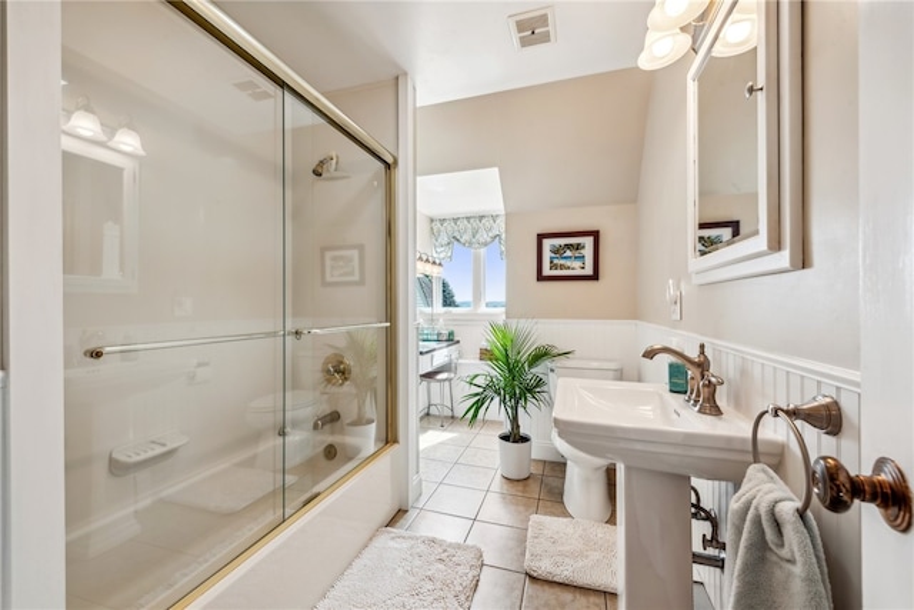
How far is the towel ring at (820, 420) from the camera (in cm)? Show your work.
Edges: (800, 403), (801, 514)
True size ≈ 20.4 cm
Size in pixels = √((801 - 800)² + (514 - 403)²) = 111 px
Focal length ≈ 360 px
Distance = focal length × true size / size in pixels = 360 × 20.4 / 111 = 66.2 cm
